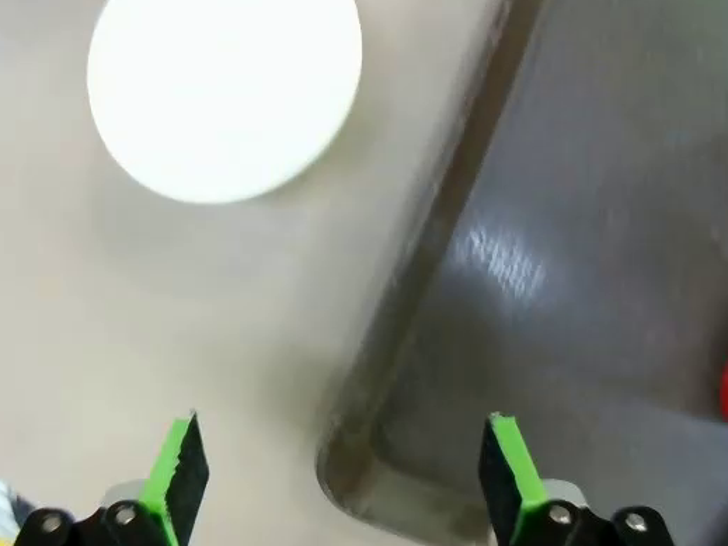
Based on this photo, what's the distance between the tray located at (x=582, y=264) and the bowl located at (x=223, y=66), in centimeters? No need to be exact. 18 centimeters
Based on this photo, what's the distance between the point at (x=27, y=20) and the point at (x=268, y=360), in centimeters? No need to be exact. 25 centimeters
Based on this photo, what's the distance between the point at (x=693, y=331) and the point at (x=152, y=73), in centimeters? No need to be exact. 28 centimeters
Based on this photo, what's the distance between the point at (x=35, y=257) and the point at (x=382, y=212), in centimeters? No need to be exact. 20 centimeters
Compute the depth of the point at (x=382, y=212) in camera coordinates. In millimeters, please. 237 millimeters
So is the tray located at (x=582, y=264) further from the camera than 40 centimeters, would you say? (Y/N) N
